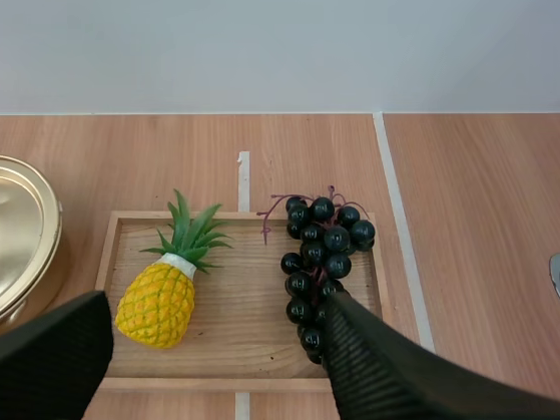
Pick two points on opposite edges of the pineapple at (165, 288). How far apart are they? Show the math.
Physical span ≈ 12.2 cm
Edge pixels: (139, 341), (207, 208)
Span in pixels = √((207 - 139)² + (341 - 208)²) = 149 px
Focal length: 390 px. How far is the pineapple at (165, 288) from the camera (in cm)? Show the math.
Distance = focal length · physical span / span in pixels = 390 · 12.2 / 149 = 31.9 cm
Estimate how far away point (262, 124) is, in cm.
47.2
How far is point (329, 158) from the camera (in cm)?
44.7
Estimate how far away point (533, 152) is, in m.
0.453
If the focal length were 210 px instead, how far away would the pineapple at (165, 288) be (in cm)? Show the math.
Distance = focal length · physical span / span in pixels = 210 · 12.2 / 149 = 17.2 cm
